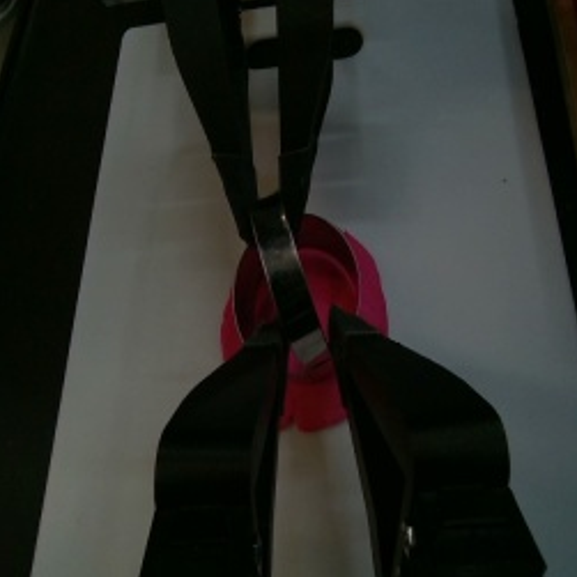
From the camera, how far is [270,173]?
22.1 centimetres

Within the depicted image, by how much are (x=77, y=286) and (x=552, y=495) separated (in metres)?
0.258

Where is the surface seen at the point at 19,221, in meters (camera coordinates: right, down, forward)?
(-0.183, -0.034, 0.242)

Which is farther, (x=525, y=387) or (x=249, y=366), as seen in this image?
(x=525, y=387)

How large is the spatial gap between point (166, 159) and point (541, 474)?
0.786ft

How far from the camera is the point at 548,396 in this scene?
0.160 meters

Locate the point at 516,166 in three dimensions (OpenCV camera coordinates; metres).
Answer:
(0.125, -0.050, 0.195)

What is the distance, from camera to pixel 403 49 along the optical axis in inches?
9.14

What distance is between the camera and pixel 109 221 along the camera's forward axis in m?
0.229

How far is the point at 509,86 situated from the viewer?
21.1 centimetres

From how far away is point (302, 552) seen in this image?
0.159 metres

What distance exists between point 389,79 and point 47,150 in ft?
0.794

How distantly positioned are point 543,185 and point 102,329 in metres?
0.251

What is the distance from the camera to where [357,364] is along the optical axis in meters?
0.105

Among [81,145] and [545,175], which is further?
[81,145]

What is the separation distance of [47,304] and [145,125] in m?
0.109

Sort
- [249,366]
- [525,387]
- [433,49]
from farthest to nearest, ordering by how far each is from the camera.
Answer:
1. [433,49]
2. [525,387]
3. [249,366]

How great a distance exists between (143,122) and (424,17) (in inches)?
7.79

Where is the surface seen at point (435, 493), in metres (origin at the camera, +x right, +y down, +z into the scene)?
(0.029, 0.030, 0.071)

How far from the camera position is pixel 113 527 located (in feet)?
0.568

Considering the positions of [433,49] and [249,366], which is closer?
[249,366]

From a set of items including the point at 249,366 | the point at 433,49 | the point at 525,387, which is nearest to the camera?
the point at 249,366

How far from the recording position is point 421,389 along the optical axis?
8.3cm
